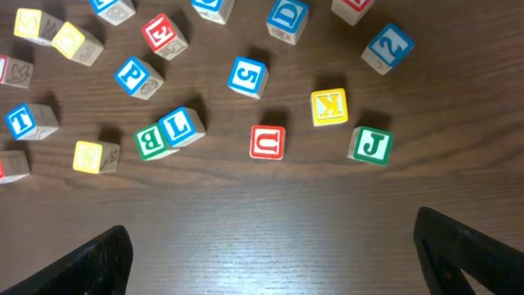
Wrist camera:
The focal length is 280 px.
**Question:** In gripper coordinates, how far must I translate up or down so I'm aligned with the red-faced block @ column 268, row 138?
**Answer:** The gripper should go 3.7 centimeters down.

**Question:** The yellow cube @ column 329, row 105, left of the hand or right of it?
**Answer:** Right, as far as I can tell.

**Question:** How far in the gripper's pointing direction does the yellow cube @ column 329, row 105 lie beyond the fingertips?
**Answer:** Something like 17.1 centimeters.

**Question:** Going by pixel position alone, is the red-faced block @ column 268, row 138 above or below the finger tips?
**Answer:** The red-faced block @ column 268, row 138 appears above the finger tips in the picture.

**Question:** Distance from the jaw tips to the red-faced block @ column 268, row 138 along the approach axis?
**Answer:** Close to 16.5 centimeters.

